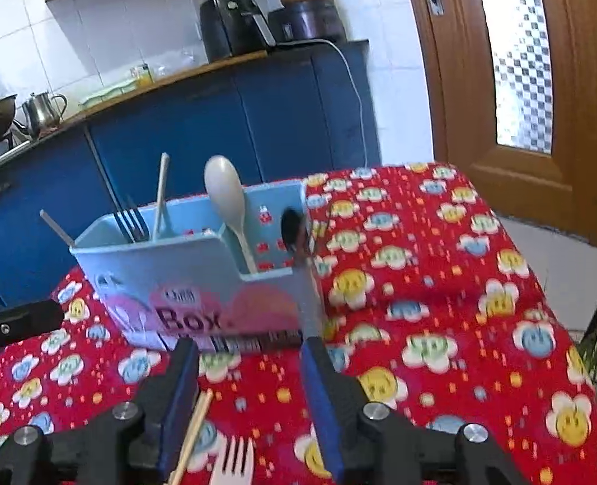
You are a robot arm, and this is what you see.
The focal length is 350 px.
- Find the real distance, not the image one, between the surface at <302, 47> and the surface at <37, 377>. Measure in cm. Roughly is fine.
- Close to 134cm.
- What distance separates the surface at <158, 165> from the camera in cm? Roughly is fine.
- Depth: 82cm.
- Of the surface at <507, 76> and the surface at <355, 133>, which is a longer way from the camera?
- The surface at <355, 133> is further away.
- The surface at <507, 76> and the surface at <499, 246>: distance in cm? Roughly is fine.
- They're about 118cm apart.
- How far off is the surface at <302, 47> from whoever took this picture in cm? Roughly is fine.
- Close to 120cm.
